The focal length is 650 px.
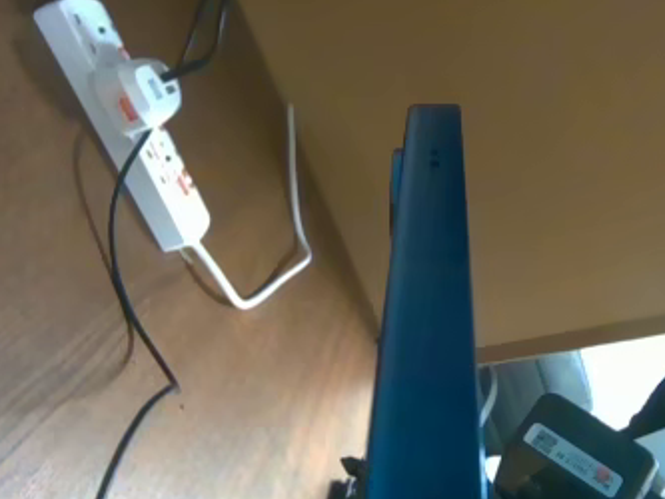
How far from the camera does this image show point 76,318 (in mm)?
471

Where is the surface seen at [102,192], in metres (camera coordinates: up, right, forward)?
(0.043, -0.173, 0.536)

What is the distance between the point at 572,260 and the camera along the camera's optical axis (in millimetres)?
886

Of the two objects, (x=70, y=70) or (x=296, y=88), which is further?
(x=296, y=88)

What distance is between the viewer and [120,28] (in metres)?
0.621

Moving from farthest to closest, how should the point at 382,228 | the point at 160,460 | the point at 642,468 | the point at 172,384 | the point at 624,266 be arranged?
the point at 382,228, the point at 624,266, the point at 172,384, the point at 160,460, the point at 642,468

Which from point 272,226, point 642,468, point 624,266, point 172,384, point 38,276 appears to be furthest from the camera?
point 624,266

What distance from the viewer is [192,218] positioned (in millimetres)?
594

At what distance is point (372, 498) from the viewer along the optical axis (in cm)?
6.9

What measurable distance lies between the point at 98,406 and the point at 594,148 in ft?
2.137

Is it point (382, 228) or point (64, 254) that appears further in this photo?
point (382, 228)

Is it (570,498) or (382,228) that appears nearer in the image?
(570,498)

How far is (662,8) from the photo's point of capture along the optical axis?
72.1cm

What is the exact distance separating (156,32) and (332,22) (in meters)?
0.265

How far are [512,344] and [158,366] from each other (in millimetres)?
605

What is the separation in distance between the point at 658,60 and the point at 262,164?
496 millimetres

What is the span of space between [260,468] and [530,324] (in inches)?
19.73

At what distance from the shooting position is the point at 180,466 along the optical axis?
52.4 cm

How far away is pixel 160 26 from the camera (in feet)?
2.262

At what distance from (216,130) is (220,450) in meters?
0.338

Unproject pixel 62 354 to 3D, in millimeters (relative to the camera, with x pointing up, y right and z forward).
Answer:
(-69, -172, 451)

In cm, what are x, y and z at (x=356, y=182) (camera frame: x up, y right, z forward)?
(9.6, 3.8, 95.1)

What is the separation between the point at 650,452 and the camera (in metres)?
0.195
